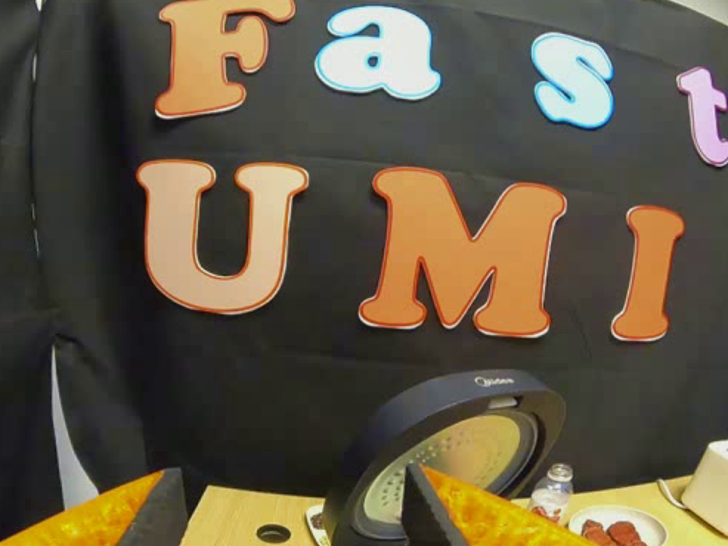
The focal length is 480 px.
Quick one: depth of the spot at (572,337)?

Around 85.6 centimeters.

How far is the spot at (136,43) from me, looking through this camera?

Maybe 76.7 centimeters.

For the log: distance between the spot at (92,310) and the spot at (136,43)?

Somewhere around 64.0 centimeters.

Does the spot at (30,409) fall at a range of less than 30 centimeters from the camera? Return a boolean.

False

